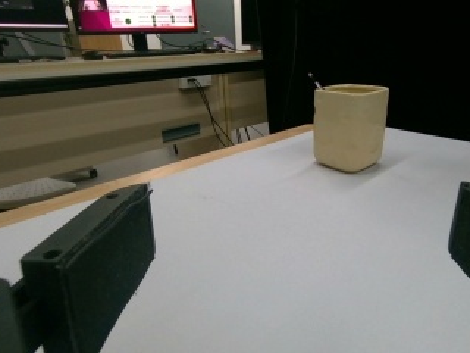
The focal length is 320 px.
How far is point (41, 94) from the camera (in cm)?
116.3
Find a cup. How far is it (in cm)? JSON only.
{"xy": [351, 105], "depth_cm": 40.1}
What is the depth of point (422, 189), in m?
0.39
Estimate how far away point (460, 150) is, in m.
0.52
